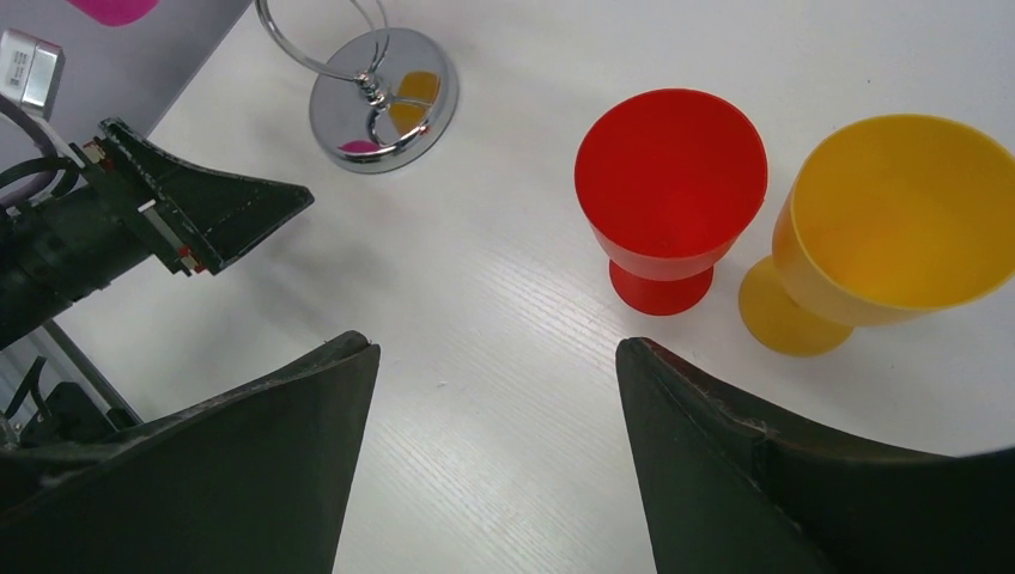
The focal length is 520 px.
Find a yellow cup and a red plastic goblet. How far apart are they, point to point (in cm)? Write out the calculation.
Yellow cup: at (893, 239), depth: about 25.0 cm
Red plastic goblet: at (670, 164), depth: about 26.0 cm
Gap across the image: about 11.3 cm
Depth gap = 26.0 - 25.0 = 1.0 cm
Total distance = sqrt(gap across the image^2 + depth gap^2) = sqrt(11.3^2 + 1.0^2) = 11.3 cm
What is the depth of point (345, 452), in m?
0.12
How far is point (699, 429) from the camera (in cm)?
9.0
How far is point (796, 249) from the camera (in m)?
0.21
